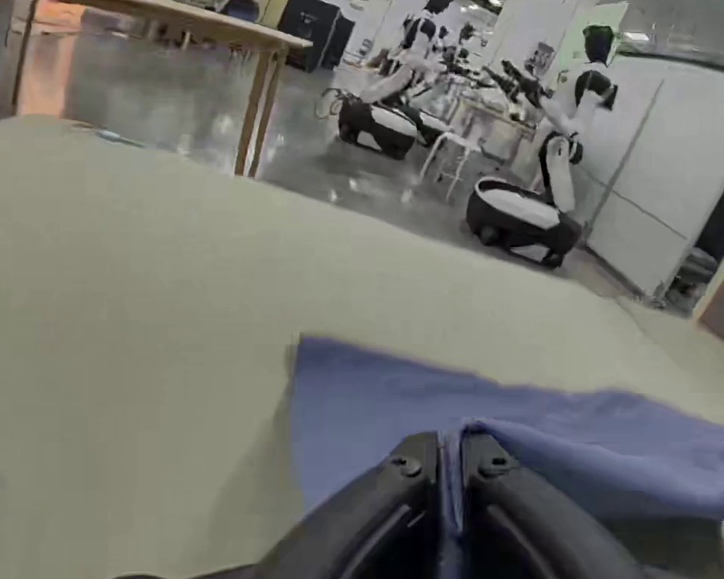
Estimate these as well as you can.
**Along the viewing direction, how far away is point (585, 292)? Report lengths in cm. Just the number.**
102.8

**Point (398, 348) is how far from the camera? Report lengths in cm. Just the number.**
57.0

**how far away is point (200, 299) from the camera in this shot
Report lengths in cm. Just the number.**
51.7

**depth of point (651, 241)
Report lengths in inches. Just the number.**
101.9

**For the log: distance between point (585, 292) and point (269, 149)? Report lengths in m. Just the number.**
2.383

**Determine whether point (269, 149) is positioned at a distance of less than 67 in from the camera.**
No.

